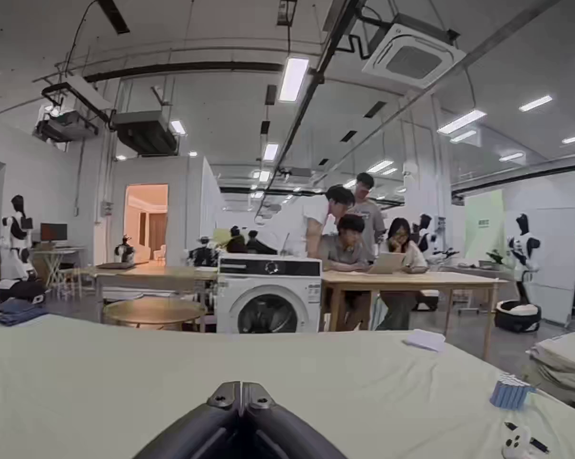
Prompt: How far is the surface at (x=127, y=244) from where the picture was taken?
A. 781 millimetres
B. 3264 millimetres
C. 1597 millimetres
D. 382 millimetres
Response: B.

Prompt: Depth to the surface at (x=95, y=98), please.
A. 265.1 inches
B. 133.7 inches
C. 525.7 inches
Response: B.

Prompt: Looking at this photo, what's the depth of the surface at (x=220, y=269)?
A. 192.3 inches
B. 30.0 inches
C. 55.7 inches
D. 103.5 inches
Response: C.

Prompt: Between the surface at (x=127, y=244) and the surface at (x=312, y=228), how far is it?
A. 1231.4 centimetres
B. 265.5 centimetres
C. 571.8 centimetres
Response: B.

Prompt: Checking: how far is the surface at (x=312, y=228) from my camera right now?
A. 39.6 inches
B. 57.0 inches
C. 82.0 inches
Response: C.

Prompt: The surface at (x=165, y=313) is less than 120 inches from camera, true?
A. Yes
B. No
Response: A.

